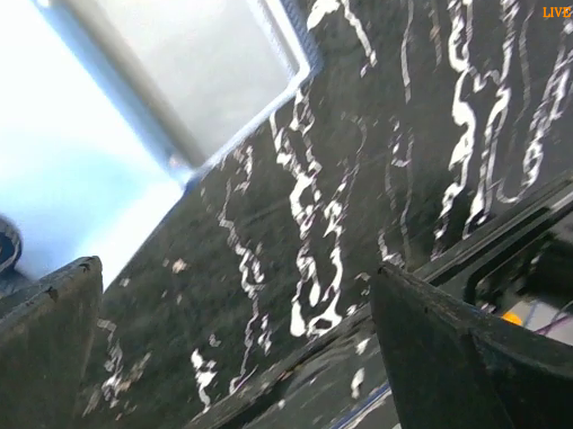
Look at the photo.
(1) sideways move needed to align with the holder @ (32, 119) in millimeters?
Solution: 63 millimetres to the left
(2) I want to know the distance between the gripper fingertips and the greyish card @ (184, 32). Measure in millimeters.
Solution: about 83 millimetres
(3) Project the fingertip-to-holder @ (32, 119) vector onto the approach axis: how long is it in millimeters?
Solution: about 36 millimetres
